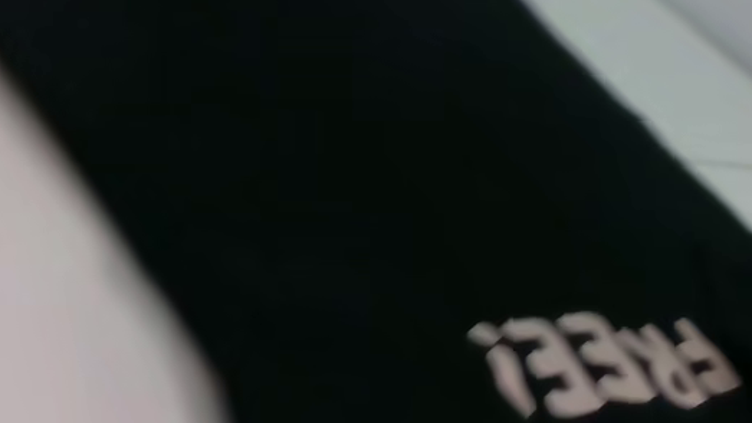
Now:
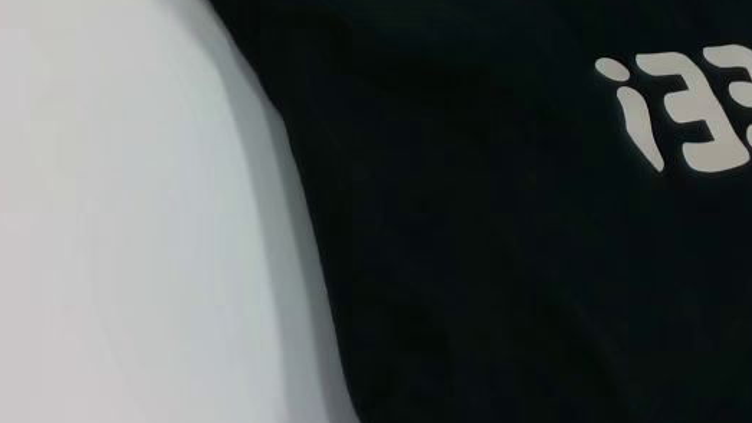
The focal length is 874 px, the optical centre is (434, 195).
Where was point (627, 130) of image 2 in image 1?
[499, 382]
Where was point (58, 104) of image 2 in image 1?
[27, 371]
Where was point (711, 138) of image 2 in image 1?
[569, 388]
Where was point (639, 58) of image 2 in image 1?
[506, 323]
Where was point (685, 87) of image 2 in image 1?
[546, 346]
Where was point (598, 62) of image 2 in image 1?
[473, 327]
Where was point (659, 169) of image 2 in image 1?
[527, 414]
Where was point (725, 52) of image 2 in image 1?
[580, 317]
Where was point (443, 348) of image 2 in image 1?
out of view
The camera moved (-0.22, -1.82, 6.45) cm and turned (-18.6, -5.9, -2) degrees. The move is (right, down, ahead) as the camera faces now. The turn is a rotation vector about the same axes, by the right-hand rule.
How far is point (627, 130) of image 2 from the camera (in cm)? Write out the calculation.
Same point in image 1: (499, 382)
Lens distortion: small
Corrected for the turn = (499, 382) rotated by (18.6, 5.9, 2) degrees = (588, 99)
Disparity in x = 588 − 627 = -39 px
Pixels from centre = 588 − 434 = 154 px
Depth = (focal length × move right − pixels from centre × move ahead) / disparity = (874 × (-0.22) − 154 × 6.45) / (-39) = (-192.28 − 993.3) / (-39) = -1185.58 / (-39) = 30.4 cm
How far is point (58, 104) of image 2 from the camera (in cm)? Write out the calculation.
Same point in image 1: (27, 371)
Lens distortion: small
Corrected for the turn = (27, 371) rotated by (18.6, 5.9, 2) degrees = (135, 71)
Disparity in x = 135 − 58 = 77 px
Pixels from centre = 135 − 434 = -299 px
Depth = (focal length × move right − pixels from centre × move ahead) / disparity = (874 × (-0.22) − (-299) × 6.45) / 77 = (-192.28 − (-1928.55)) / 77 = 1736.27 / 77 = 22.5 cm
